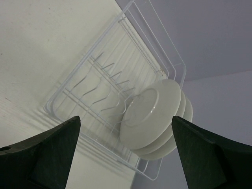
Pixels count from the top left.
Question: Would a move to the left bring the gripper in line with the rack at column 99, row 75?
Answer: Yep.

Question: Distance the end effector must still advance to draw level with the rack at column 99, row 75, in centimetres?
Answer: 23.9cm.

